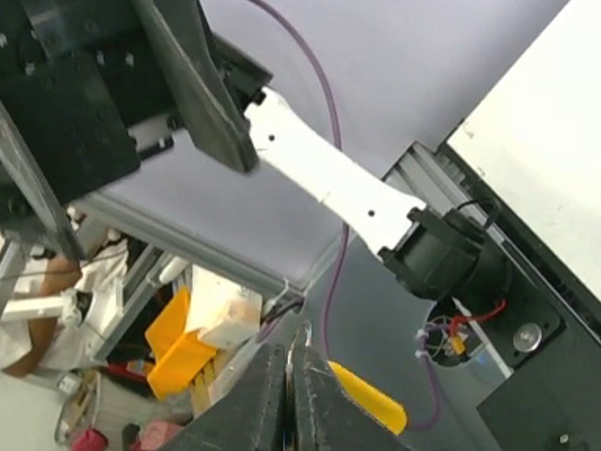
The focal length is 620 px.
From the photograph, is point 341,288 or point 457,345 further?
point 341,288

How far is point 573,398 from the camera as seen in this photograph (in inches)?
21.05

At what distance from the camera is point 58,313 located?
1.419 metres

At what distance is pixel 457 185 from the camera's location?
0.791 meters

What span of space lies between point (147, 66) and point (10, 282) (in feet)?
2.612

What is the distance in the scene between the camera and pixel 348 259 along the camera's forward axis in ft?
2.944

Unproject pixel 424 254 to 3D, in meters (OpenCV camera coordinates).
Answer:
(0.116, 0.028, 0.574)

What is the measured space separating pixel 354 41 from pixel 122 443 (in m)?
2.491

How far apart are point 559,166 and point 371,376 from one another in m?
0.324

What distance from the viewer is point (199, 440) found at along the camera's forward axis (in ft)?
0.272

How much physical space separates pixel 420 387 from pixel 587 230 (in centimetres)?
24.3

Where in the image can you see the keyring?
(370, 395)

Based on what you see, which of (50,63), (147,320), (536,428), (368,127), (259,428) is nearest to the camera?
(259,428)

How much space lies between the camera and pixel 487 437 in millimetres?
586

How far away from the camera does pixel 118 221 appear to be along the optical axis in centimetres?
79.7

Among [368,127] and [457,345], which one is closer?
[457,345]

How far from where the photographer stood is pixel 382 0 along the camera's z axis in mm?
765

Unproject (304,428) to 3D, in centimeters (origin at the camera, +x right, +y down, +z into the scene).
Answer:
(0.1, 3.3, 9.7)
